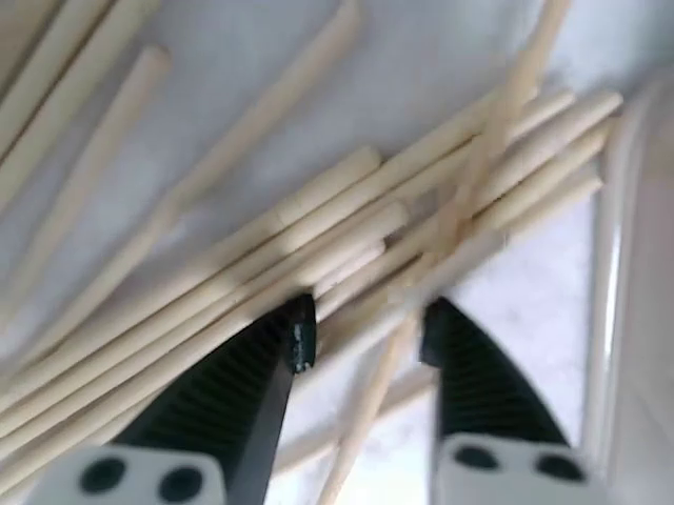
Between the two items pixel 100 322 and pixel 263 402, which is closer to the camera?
pixel 263 402

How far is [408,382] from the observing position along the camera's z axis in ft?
0.447

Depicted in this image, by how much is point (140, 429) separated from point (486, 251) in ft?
0.271

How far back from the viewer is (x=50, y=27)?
0.093 meters

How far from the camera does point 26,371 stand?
133mm

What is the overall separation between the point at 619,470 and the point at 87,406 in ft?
0.536

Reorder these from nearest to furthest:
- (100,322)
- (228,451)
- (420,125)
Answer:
(228,451)
(420,125)
(100,322)

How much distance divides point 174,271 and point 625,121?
109mm

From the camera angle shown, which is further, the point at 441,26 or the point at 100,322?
the point at 100,322

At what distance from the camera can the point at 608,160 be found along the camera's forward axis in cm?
10.4

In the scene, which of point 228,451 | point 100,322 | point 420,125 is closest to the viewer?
point 228,451

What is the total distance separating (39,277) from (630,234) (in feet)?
0.472

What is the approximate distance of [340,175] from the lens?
10.7 cm

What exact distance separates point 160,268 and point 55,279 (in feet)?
0.089

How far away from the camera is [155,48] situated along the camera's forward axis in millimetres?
96

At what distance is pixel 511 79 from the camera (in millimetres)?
97

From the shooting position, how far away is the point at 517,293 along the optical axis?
122mm

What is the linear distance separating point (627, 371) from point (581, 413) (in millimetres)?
20

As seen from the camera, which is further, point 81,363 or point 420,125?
point 81,363

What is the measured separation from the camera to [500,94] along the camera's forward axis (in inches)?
3.89

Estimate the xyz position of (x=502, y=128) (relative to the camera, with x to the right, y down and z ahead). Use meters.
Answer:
(0.033, -0.027, 0.102)

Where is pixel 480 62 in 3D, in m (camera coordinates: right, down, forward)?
(0.027, -0.038, 0.096)

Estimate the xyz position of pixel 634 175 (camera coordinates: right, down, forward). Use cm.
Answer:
(6.3, -1.7, 10.4)
